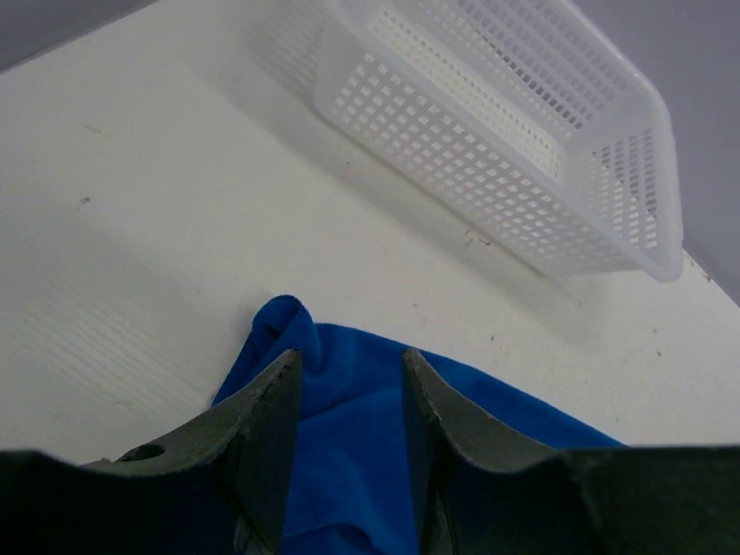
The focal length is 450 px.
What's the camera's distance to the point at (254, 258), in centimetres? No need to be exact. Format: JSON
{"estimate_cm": 29}
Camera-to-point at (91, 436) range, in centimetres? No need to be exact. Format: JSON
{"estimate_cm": 21}
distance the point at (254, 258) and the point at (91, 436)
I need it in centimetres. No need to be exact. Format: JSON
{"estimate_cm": 13}
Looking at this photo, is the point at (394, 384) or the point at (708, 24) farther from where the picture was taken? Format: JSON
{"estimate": "point at (708, 24)"}
